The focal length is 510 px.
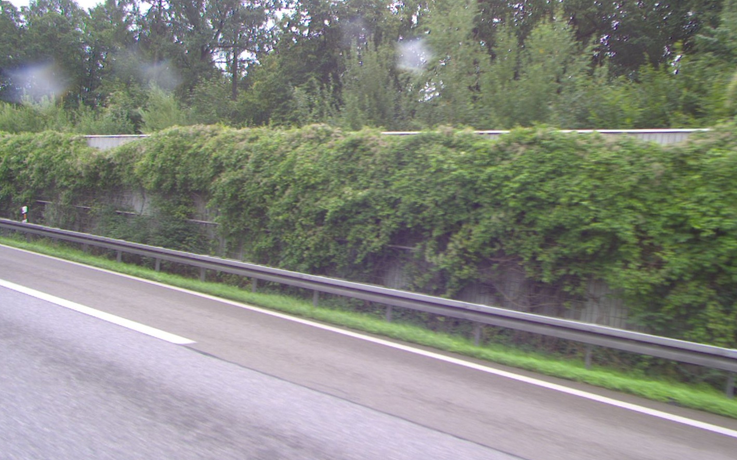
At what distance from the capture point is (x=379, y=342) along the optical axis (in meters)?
8.68

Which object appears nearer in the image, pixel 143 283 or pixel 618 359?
pixel 618 359

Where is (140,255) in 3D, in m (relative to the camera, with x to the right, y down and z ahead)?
(-7.89, 0.87, 18.33)

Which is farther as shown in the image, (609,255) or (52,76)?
(52,76)

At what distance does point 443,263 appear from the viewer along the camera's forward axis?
11.1m

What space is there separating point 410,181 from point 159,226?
1051 cm

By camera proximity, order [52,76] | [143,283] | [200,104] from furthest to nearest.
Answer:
[52,76] → [200,104] → [143,283]

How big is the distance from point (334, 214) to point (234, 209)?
4.34 meters

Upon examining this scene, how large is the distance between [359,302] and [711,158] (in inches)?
321

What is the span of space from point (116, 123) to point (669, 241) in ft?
76.2

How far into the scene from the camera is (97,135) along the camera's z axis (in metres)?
22.9

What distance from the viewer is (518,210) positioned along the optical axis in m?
10.4

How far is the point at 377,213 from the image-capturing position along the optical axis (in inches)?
486

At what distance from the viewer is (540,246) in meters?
10.0

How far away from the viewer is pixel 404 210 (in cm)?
1169

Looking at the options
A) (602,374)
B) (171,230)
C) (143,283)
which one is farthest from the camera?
(171,230)

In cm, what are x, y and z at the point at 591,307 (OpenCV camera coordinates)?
(454, 151, 1008)

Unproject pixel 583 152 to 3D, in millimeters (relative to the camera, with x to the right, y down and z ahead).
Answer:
(4227, -1472, 9887)

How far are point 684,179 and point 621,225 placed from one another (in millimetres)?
1294

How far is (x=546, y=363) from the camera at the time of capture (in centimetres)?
789

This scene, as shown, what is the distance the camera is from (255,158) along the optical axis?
48.2 feet

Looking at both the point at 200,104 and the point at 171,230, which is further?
the point at 200,104

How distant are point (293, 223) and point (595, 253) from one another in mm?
7735
